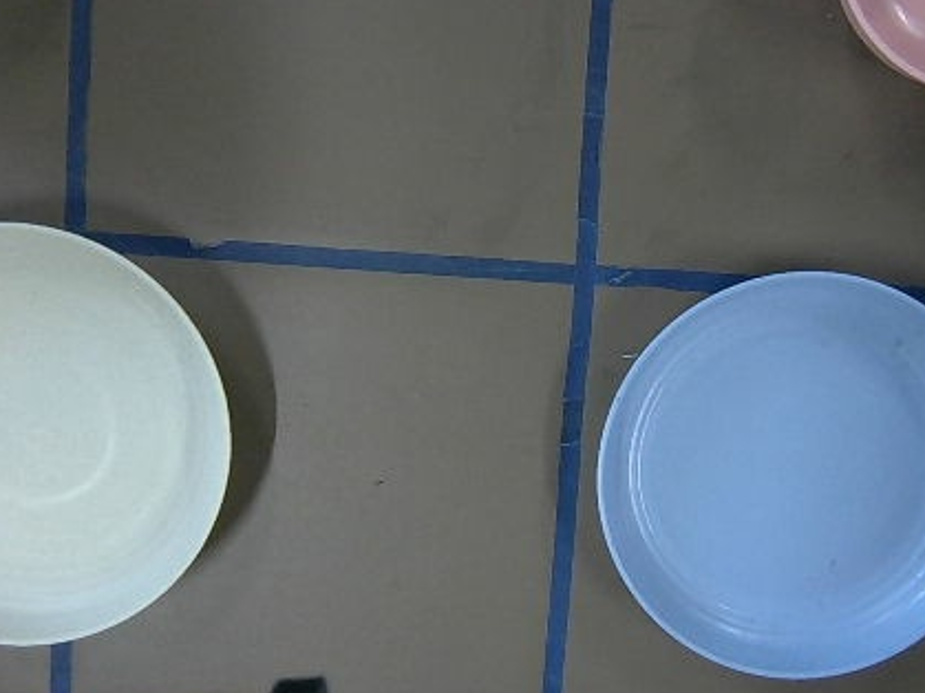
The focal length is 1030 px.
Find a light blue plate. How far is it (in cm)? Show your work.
Position in the image: (804, 473)
Opposite edges: (803, 272), (803, 678)
Size in the image = 678 − 272 = 406 px
True size ≈ 20.1 cm
Depth = focal length × true size / size in the image = 1030 × 20.1 / 406 = 51.0 cm
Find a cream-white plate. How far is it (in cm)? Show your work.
Position in the image: (29, 435)
Opposite edges: (41, 226), (41, 645)
Size in the image = 645 − 226 = 419 px
True size ≈ 19.9 cm
Depth = focal length × true size / size in the image = 1030 × 19.9 / 419 = 48.9 cm
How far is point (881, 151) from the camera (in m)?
0.503
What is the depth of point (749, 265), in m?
0.507
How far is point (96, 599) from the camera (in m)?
0.494
